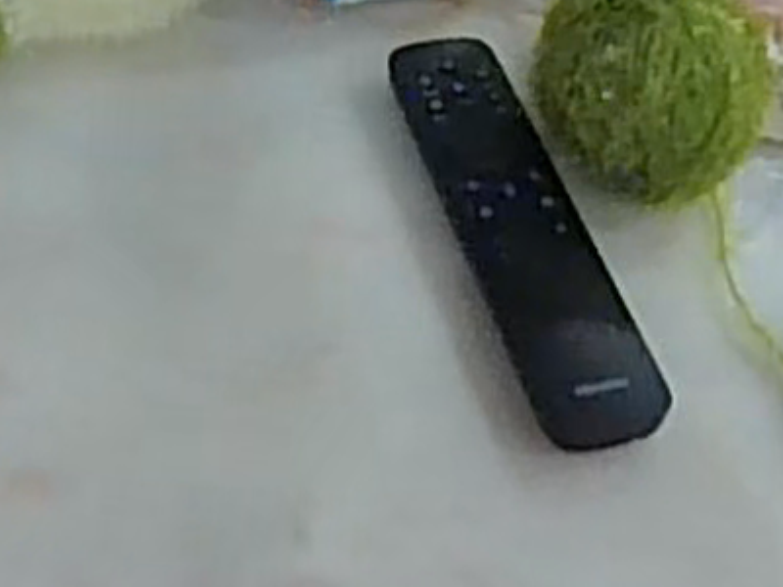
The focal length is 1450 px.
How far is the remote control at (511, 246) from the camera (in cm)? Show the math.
Edges: (435, 40), (621, 445)
Physical size across the line of sight ≈ 14.7 cm
Size in pixels = √((621 - 435)² + (445 - 40)²) = 446 px
Depth = focal length × physical size / size in pixels = 1450 × 14.7 / 446 = 47.8 cm
